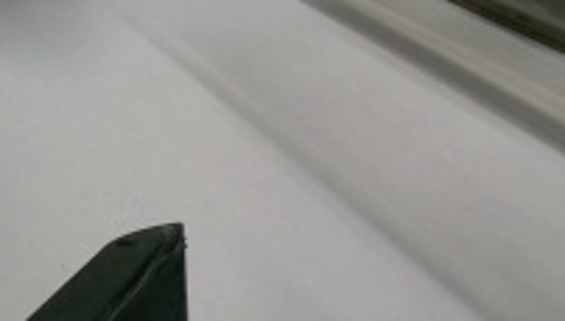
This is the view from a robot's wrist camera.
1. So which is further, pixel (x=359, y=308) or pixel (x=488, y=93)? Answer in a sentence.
Pixel (x=488, y=93) is further.
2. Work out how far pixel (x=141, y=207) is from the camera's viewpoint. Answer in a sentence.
Its depth is about 22.0 centimetres.
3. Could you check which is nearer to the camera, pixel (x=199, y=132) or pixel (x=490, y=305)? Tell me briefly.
Looks like pixel (x=490, y=305).
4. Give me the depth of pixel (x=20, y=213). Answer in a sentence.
I'd estimate 23.0 centimetres.
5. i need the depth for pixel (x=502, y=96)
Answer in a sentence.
It's roughly 22.5 centimetres from the lens.
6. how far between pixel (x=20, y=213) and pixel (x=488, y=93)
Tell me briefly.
Just about 17.9 centimetres.
